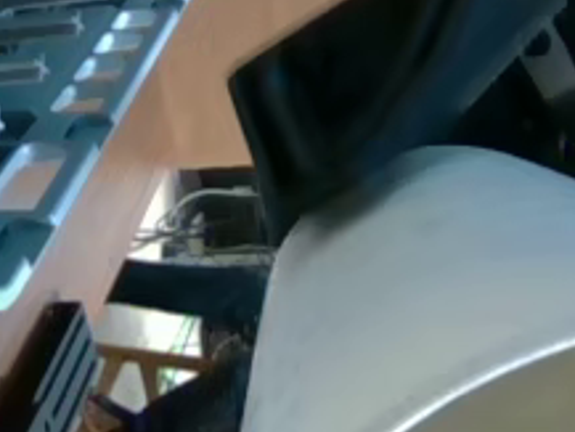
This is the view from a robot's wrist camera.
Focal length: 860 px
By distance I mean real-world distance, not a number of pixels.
Going straight from point (155, 197) to point (70, 356) covers 31.5 cm.
In camera coordinates, point (544, 271) has a depth of 8.6 cm.
Point (433, 348) is at a depth of 8.1 cm.
The estimated depth of point (414, 369) from the camera is 7.9 cm.
From where the picture was taken, point (409, 295) is about 9.4 cm away.
